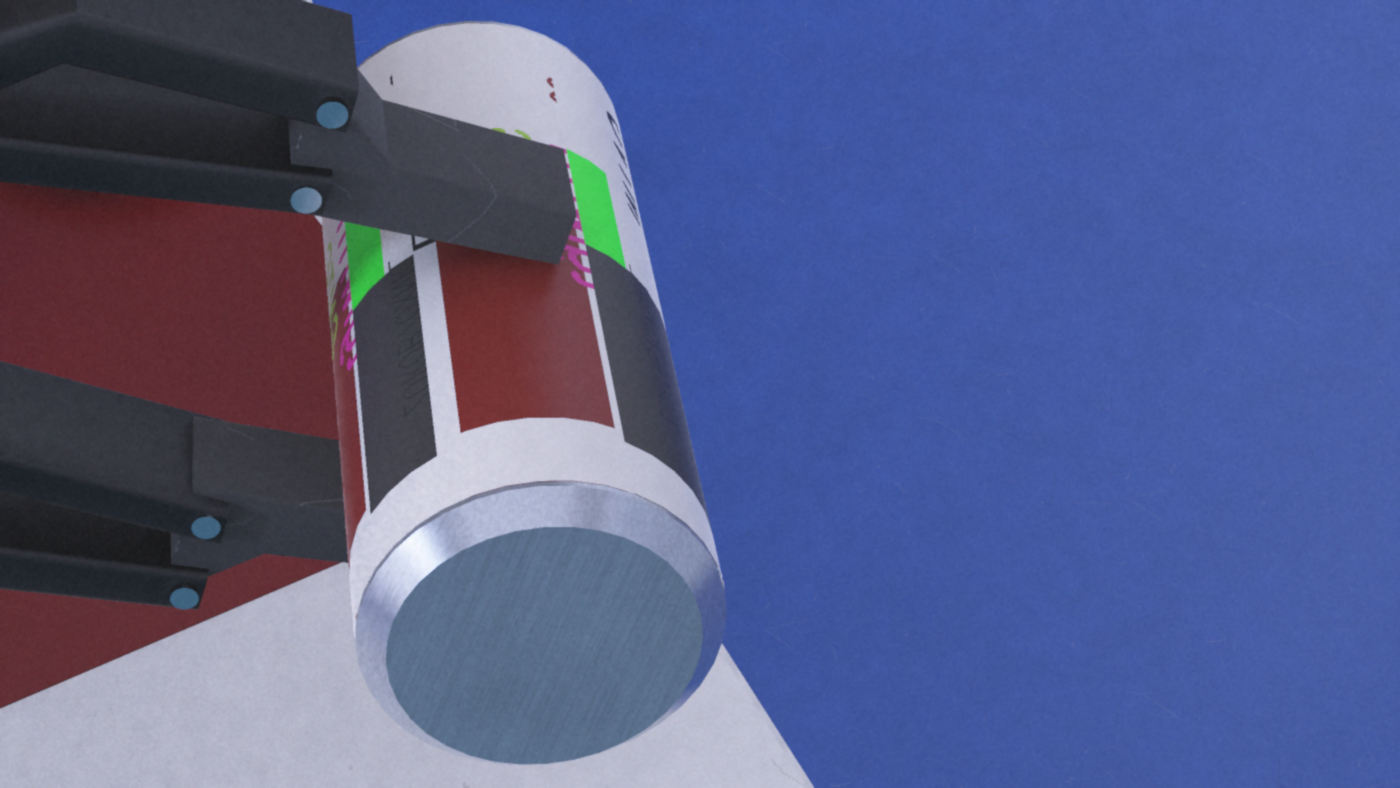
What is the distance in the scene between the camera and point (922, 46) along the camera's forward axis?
183.9 centimetres

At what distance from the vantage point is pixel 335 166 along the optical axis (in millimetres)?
437

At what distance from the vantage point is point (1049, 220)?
172.3 centimetres

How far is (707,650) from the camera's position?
0.429 meters

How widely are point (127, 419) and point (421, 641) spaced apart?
0.084m

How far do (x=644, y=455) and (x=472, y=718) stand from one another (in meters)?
0.045

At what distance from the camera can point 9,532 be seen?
1.549 feet

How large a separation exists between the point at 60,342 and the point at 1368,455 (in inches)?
42.71

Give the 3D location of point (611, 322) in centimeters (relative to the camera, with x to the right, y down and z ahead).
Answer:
(-1.3, -1.1, 44.8)

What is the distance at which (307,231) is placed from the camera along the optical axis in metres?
0.648

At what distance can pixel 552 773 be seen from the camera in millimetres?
543

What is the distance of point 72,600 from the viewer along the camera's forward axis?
1.873 feet

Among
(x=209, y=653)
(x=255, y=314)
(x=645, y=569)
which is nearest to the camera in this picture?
(x=645, y=569)

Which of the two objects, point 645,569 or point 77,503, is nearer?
point 645,569

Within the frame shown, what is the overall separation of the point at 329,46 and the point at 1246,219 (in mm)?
1344

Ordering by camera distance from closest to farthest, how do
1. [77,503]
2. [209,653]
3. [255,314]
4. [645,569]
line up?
[645,569] < [77,503] < [209,653] < [255,314]

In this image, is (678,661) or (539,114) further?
(539,114)

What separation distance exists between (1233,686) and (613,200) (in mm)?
1046

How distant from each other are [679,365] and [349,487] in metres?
1.196

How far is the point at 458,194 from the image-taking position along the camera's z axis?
443 millimetres

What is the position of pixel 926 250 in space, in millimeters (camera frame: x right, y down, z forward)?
(129, -82, 1704)

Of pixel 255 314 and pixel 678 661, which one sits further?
pixel 255 314

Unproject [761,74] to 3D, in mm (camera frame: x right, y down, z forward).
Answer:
(37, -194, 1818)
